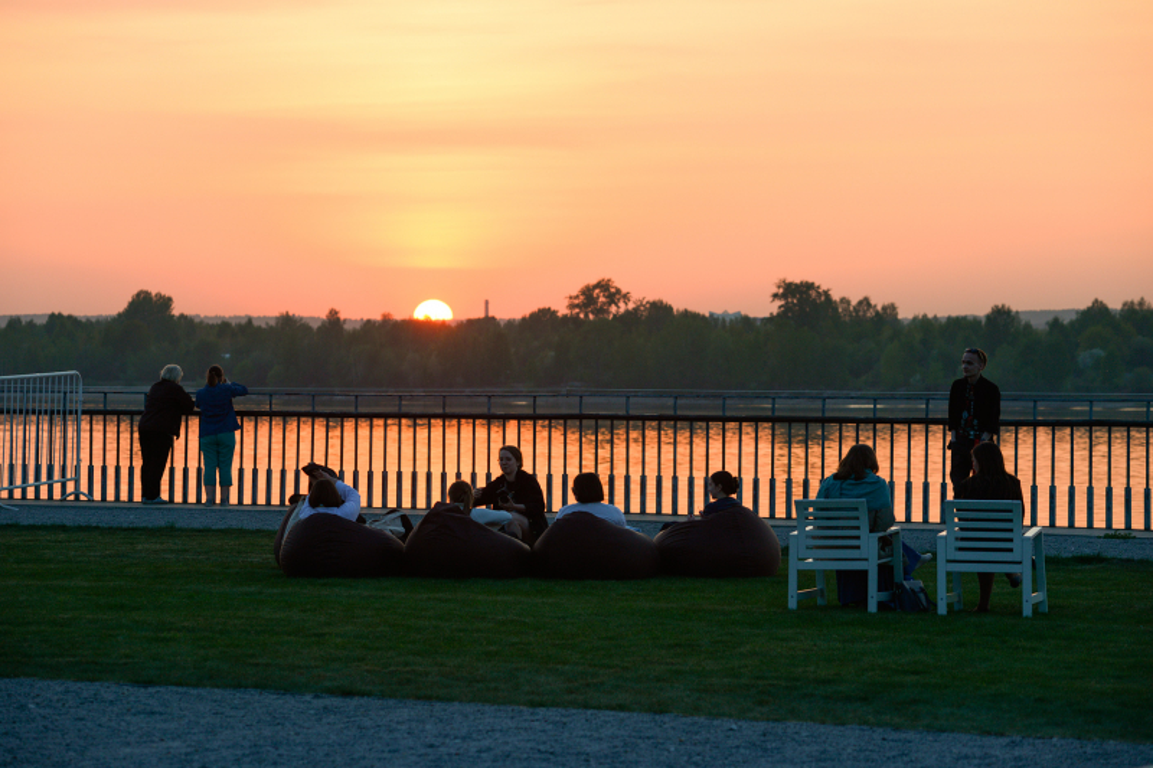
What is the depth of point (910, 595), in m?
15.250
